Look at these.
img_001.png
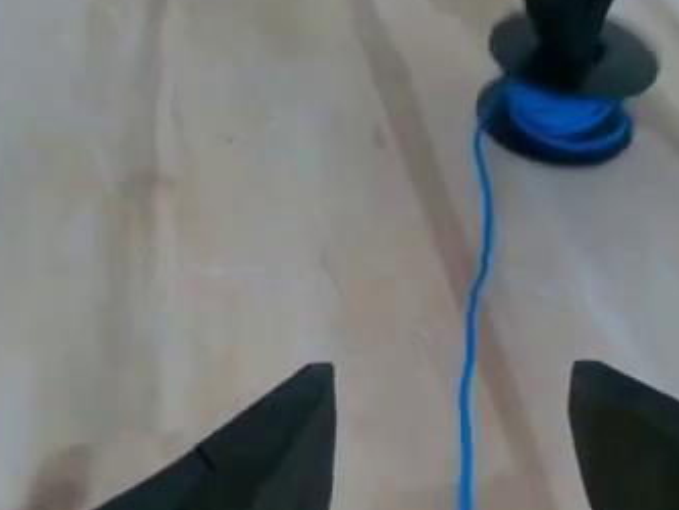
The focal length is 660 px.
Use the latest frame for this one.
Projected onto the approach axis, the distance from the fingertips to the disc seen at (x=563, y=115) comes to 17.1 centimeters.
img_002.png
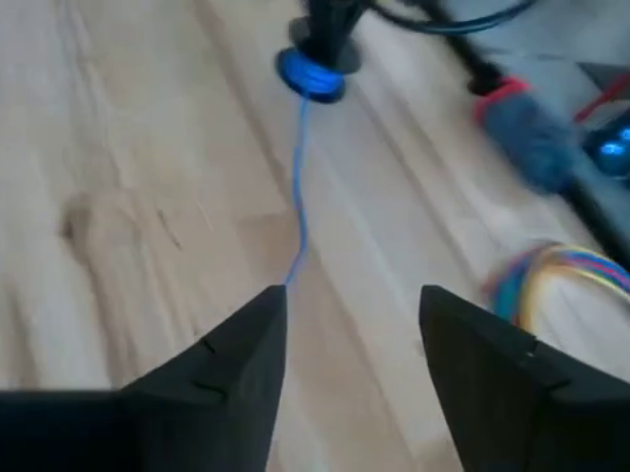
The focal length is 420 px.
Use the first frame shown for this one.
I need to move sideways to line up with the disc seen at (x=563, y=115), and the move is 5.6 centimeters to the right.
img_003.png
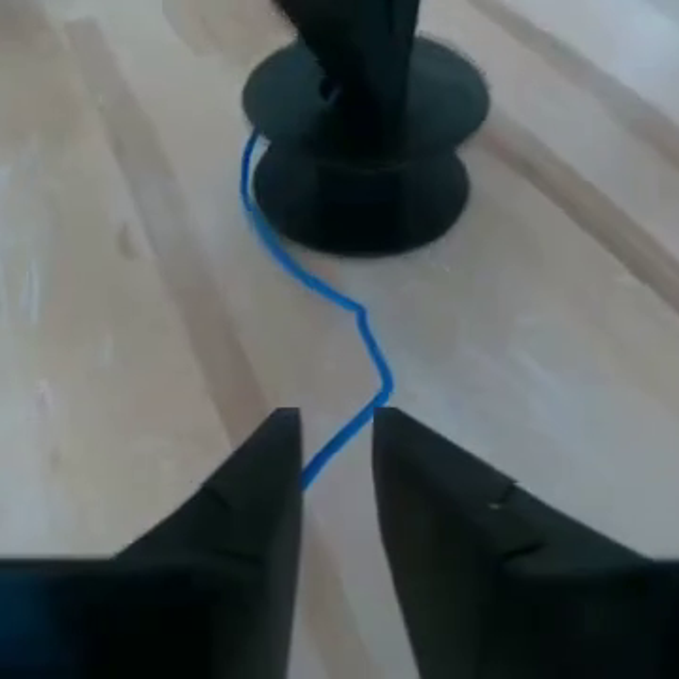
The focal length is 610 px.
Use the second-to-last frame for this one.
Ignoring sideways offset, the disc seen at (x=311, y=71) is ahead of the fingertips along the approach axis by 27.3 centimeters.
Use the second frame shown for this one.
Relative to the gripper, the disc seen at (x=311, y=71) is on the left.
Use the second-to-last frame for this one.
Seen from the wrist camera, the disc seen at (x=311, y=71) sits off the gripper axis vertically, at 6.0 centimeters up.
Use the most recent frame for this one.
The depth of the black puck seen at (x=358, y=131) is 15.3 centimeters.
